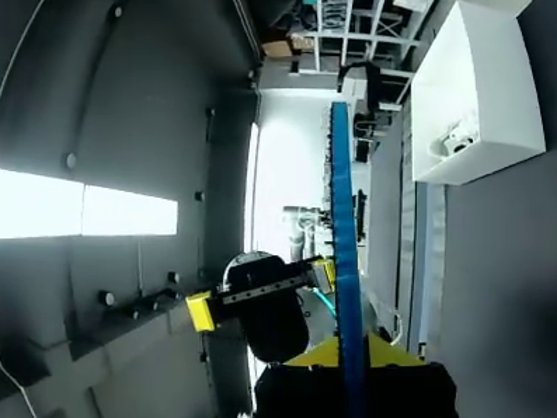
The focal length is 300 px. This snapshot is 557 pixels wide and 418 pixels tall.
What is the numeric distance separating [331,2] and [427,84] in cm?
302.5

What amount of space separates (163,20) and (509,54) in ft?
13.183

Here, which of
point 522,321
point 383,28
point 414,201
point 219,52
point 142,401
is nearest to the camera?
point 522,321

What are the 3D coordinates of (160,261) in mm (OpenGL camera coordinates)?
(-1687, -688, -3870)

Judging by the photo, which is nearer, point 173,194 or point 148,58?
point 148,58

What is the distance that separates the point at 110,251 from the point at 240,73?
369.1 centimetres

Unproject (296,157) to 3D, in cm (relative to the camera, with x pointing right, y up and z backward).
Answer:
(28.7, 85.4, -488.6)

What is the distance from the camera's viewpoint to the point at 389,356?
8.6 centimetres

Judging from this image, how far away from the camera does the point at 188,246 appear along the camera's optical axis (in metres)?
4.676

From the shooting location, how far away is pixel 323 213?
167.9cm

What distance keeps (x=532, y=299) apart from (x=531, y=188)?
0.202m

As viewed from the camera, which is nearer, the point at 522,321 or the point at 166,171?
the point at 522,321

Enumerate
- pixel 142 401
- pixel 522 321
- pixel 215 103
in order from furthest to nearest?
1. pixel 215 103
2. pixel 142 401
3. pixel 522 321

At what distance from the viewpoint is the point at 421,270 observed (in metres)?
1.012

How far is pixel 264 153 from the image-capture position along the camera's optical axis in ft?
16.476

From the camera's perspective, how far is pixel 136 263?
10.890 ft

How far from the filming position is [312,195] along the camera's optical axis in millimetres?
4794

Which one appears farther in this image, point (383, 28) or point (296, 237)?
point (383, 28)

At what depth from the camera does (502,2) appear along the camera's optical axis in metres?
1.260

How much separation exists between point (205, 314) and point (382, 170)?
1.883 metres

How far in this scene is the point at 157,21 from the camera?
2.983 m

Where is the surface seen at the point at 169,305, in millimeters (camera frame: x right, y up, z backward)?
(-1459, -1167, -3464)

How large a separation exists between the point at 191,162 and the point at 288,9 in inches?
108.83
